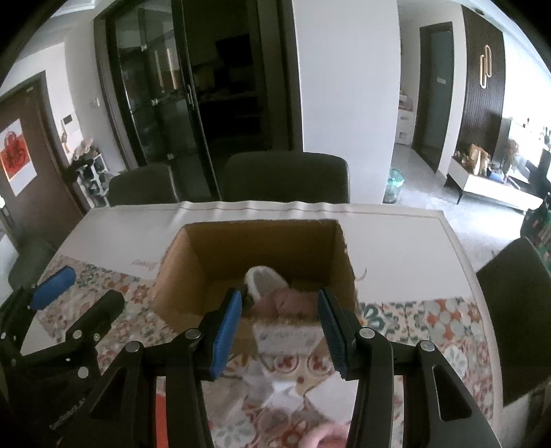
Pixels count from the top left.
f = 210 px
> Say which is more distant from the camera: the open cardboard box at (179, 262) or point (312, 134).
point (312, 134)
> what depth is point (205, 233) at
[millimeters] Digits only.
310
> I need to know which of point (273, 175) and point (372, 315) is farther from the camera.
point (273, 175)
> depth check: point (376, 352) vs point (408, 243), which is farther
point (408, 243)
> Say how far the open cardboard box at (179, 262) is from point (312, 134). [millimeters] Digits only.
1179
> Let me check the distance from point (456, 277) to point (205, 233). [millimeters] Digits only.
518
